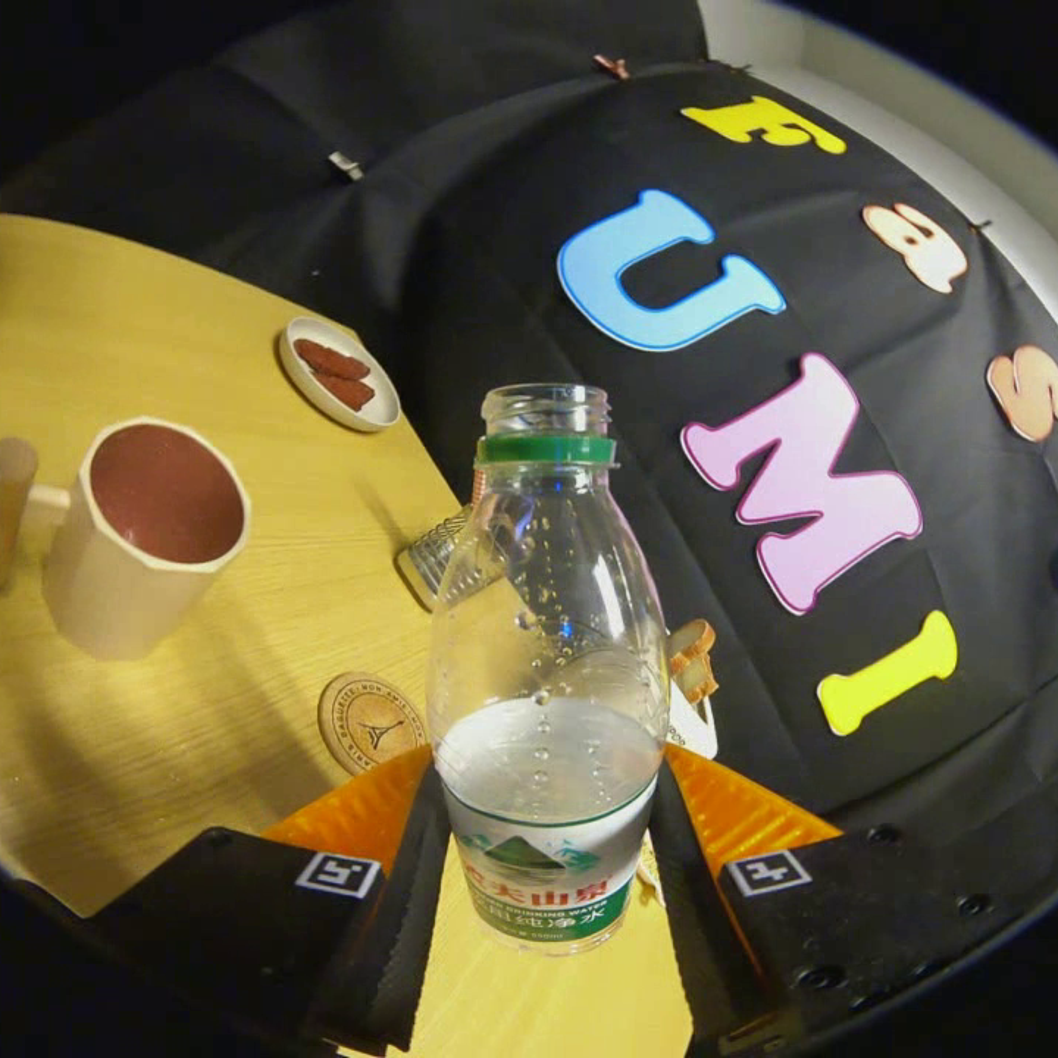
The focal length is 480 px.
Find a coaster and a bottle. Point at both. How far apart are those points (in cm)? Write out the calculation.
Coaster: pixel (369, 722), depth: about 27.7 cm
Bottle: pixel (545, 681), depth: about 9.8 cm
Offset in the image plane: about 15.3 cm
Depth offset = 27.7 - 9.8 = 17.9 cm
Straight-line distance = sqrt(offset in the image plane^2 + depth offset^2) = sqrt(15.3^2 + 17.9^2) = 23.5 cm
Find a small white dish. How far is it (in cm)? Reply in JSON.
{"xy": [324, 332], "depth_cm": 58.4}
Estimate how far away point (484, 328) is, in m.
0.685
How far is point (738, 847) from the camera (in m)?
0.078
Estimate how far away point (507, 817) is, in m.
0.096
